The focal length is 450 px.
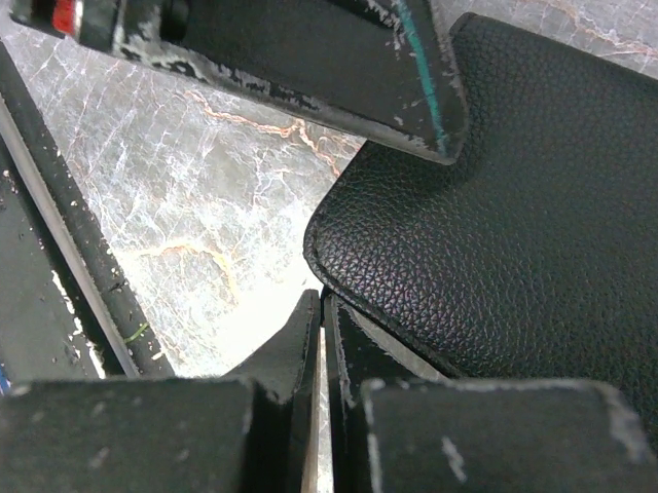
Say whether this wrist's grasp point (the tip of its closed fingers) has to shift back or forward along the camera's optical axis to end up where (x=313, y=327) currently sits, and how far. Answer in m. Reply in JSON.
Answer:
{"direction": "back", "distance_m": 0.043}

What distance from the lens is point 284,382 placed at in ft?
0.241

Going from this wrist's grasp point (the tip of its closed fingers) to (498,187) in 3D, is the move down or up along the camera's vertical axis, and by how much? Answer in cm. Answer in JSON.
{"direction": "up", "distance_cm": 3.4}

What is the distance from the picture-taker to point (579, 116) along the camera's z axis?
0.408 feet

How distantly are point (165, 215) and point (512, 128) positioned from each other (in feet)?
0.501

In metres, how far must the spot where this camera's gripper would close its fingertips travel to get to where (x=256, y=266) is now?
0.048

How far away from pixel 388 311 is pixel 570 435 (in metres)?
0.097

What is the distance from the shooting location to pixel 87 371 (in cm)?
21.4

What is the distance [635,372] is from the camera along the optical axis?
0.360ft

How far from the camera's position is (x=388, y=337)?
0.133 m

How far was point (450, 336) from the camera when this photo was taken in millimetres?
124

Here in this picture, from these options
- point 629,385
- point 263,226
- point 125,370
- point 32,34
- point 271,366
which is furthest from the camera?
point 32,34

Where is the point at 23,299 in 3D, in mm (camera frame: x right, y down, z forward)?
(-162, 28, 233)

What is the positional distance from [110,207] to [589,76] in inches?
8.17

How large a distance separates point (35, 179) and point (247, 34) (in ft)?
0.758

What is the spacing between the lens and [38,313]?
0.229 meters

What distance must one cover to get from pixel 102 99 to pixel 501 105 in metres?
0.198

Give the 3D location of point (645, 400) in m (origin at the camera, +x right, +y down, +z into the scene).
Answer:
(0.078, 0.038, 0.108)

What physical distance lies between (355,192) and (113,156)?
0.147 metres

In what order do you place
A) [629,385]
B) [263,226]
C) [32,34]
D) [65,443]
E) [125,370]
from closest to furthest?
[65,443] → [629,385] → [263,226] → [125,370] → [32,34]

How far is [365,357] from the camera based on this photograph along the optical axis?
0.287 feet

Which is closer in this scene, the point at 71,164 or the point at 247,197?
the point at 247,197

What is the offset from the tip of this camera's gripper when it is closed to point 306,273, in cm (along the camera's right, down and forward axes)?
(-0.7, -0.7, 2.8)

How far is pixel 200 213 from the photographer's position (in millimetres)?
199

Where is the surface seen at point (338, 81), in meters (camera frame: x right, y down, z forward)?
(0.002, -0.033, 0.089)

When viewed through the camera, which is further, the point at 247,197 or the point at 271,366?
the point at 247,197

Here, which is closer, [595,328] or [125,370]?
[595,328]
